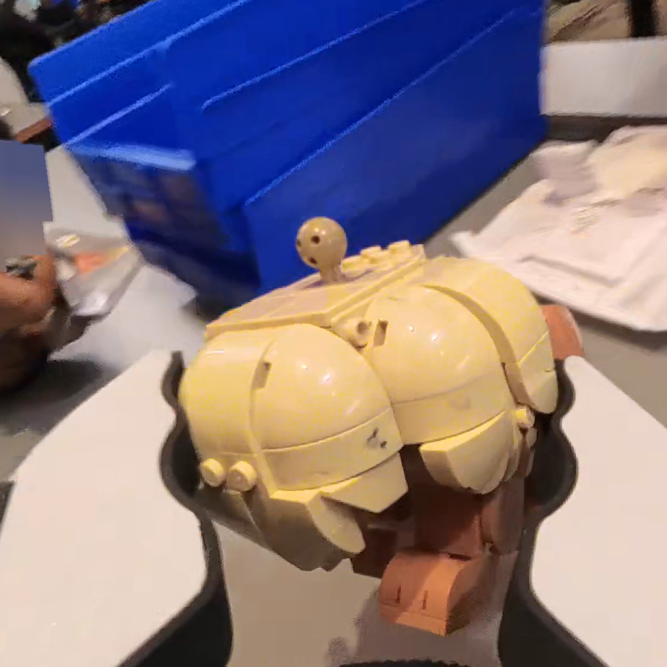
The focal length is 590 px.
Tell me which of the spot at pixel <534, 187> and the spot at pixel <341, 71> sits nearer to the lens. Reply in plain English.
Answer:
Between the spot at pixel <534, 187> and the spot at pixel <341, 71>, the lens is nearest to the spot at pixel <341, 71>.
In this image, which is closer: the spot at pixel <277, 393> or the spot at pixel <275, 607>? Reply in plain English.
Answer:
For the spot at pixel <277, 393> versus the spot at pixel <275, 607>, closer to the camera is the spot at pixel <277, 393>.
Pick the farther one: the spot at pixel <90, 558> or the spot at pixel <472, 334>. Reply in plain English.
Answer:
Out of the spot at pixel <90, 558> and the spot at pixel <472, 334>, the one further from the camera is the spot at pixel <472, 334>.
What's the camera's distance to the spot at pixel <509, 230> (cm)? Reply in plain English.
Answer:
The spot at pixel <509, 230> has a depth from the camera of 37.5cm.
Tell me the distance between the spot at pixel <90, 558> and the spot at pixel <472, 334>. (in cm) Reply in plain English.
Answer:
The vector from the spot at pixel <90, 558> to the spot at pixel <472, 334> has a length of 6.6cm.
